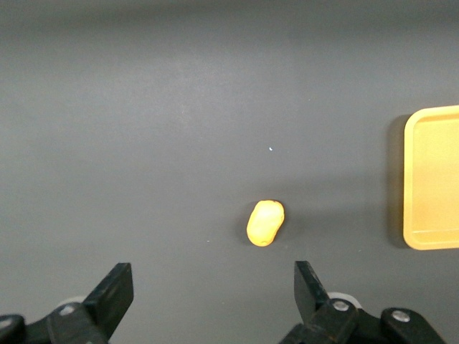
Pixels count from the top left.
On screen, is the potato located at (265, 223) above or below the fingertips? above
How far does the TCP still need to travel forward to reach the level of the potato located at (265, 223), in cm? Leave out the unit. 36.0
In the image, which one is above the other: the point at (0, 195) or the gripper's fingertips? the point at (0, 195)
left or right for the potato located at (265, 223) right
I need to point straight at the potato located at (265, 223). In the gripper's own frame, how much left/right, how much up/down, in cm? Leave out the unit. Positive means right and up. (7.4, -6.1)
